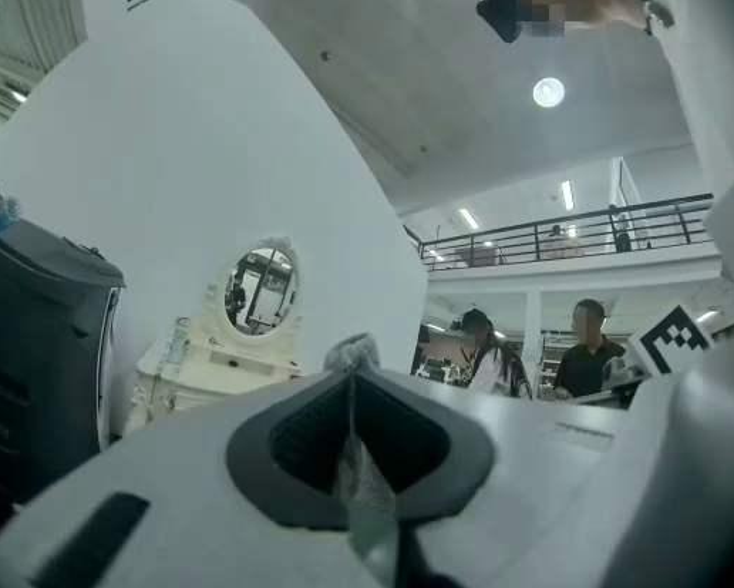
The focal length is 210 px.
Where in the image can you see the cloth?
[352, 358]

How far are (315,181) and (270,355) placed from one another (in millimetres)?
1296

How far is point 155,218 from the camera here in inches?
30.78

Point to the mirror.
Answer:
[261, 289]

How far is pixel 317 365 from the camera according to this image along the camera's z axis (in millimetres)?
1519

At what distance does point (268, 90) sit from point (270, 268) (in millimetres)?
1445

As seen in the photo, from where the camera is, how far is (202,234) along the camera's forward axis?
38.14 inches

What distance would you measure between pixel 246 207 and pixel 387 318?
152.1cm

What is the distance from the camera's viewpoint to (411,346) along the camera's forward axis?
236.5 cm

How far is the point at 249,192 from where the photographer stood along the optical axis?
1136 millimetres

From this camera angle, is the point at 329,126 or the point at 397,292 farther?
the point at 397,292

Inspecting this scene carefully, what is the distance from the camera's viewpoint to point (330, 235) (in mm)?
1583

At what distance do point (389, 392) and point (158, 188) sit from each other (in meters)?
1.45

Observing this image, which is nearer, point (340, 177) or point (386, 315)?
point (340, 177)

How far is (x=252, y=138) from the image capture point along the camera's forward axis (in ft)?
3.64

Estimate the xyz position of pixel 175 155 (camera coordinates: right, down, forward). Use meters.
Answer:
(-1.096, -0.776, 0.800)

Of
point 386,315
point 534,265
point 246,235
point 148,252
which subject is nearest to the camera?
point 148,252

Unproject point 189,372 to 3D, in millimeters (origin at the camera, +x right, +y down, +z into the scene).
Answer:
(-754, 366, 742)

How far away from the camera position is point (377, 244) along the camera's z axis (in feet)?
6.43
